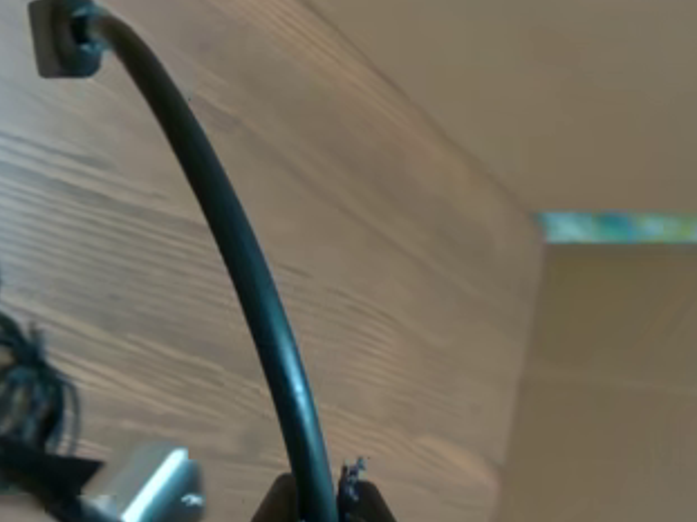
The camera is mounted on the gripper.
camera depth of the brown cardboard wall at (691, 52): 0.69 meters.
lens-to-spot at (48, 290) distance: 0.54 meters.
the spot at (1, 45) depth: 0.51 meters.
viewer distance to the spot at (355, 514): 0.08 meters.
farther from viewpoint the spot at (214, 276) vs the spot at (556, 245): The spot at (556, 245).
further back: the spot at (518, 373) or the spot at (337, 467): The spot at (518, 373).
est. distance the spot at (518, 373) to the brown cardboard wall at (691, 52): 0.58 meters.
